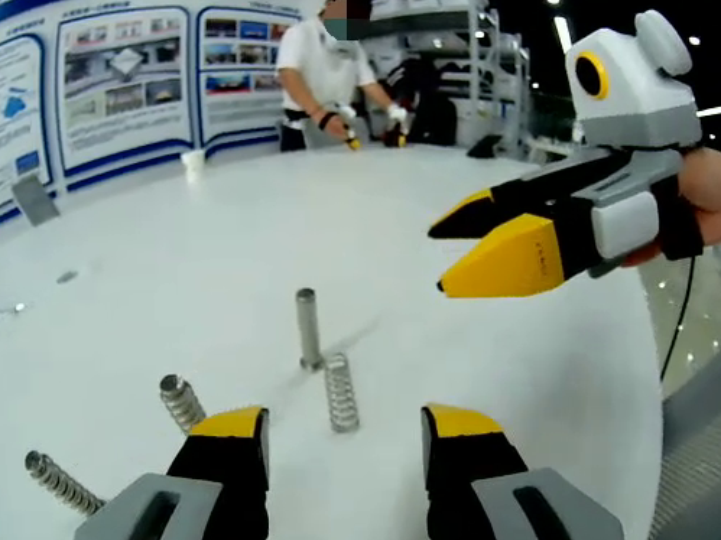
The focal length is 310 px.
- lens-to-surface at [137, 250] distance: 352 mm
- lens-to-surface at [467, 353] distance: 209 mm
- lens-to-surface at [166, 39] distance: 1296 mm
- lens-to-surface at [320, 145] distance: 1345 mm
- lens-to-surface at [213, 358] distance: 195 mm
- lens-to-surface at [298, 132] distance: 1333 mm
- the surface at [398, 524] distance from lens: 104 mm
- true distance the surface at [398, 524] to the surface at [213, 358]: 163 mm
